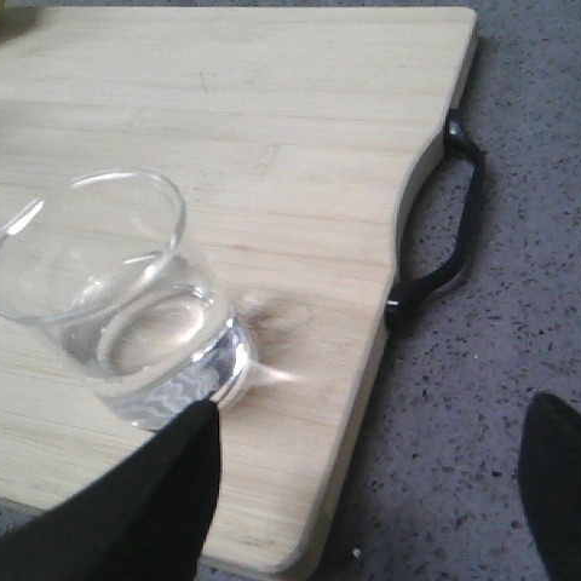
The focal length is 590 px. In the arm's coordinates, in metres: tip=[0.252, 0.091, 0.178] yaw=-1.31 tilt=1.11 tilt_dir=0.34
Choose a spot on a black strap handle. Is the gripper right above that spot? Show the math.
Black strap handle: pixel (407, 293)
Going straight down, the gripper lands at: (419, 545)
Offset right in the picture ≈ 0.004 m
Offset up in the picture ≈ 0.074 m
Picture right, in the arm's axes = (cos(yaw), sin(yaw)) = (cos(-1.31), sin(-1.31)) = (0.258, -0.966)
Picture up, in the arm's axes = (-sin(yaw), cos(yaw)) = (0.966, 0.258)
Move = offset right × picture right + offset up × picture up = 0.004 × (0.258, -0.966) + 0.074 × (0.966, 0.258) = (0.073, 0.015) m
Goal = tip + move = (0.252, 0.091) + (0.073, 0.015) = (0.325, 0.106) m
Distance to move = √(0.073² + 0.015²) = 0.075 m
Lined up (within 0.02 m)? 0.075 ≥ 0.02, so no
